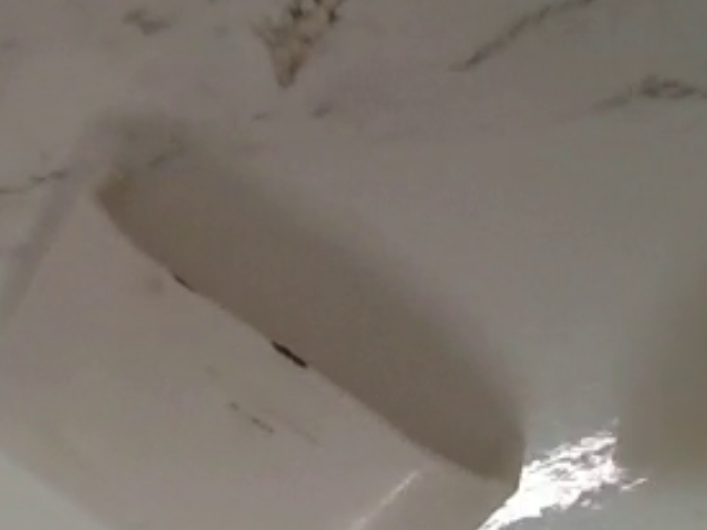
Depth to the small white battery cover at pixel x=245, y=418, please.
Roughly 11.6 cm
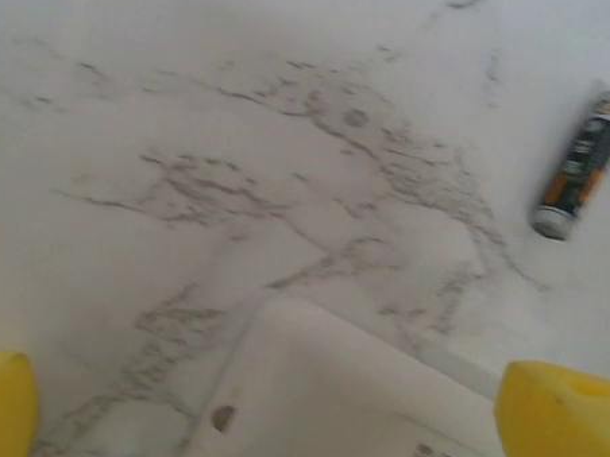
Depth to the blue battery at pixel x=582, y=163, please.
Roughly 13.8 cm
